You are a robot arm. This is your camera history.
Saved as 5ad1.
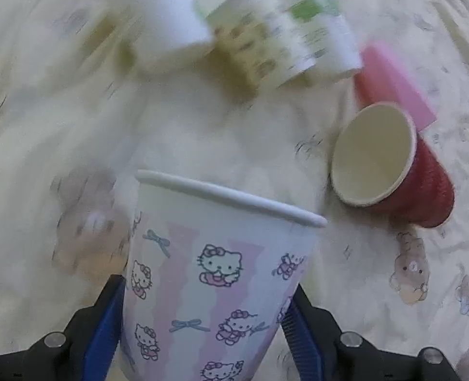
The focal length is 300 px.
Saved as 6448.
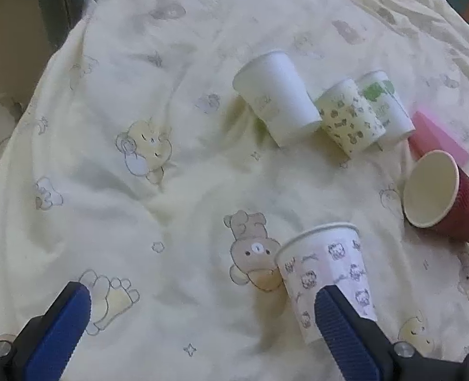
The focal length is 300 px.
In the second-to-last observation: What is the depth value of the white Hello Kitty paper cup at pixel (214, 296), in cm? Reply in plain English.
The white Hello Kitty paper cup at pixel (214, 296) sits about 7.5 centimetres away.
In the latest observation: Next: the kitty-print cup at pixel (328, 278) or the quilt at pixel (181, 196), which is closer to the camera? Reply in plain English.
Looks like the kitty-print cup.
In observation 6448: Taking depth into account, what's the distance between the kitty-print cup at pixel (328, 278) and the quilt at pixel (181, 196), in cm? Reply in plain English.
Straight line: 14.3 centimetres.
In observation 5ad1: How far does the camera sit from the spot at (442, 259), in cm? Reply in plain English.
Its depth is about 27.9 centimetres.
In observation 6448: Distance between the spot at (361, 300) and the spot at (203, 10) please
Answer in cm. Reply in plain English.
Somewhere around 42.2 centimetres.
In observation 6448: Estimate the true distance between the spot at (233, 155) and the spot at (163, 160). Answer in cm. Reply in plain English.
roughly 6.8 centimetres
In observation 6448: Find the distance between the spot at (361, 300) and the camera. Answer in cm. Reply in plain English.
Around 17.0 centimetres.
